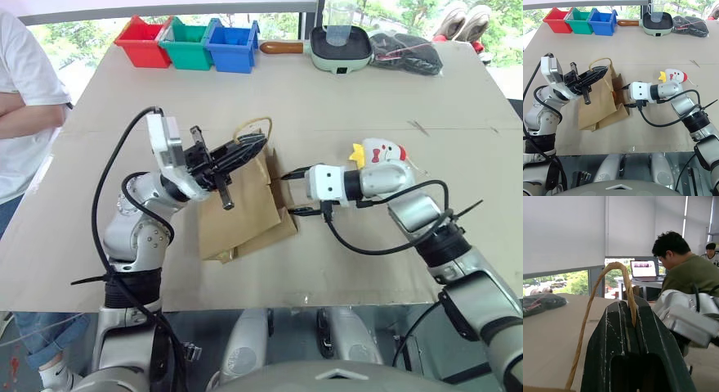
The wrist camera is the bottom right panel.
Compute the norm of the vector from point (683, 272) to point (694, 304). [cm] Roughly 72.5 centimetres
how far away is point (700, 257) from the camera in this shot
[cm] Roughly 96.1 centimetres
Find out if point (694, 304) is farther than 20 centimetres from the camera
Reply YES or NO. YES
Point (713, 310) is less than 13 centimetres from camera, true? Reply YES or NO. NO
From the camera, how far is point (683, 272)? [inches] Roughly 36.7 inches
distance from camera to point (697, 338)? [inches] Roughly 6.4 inches
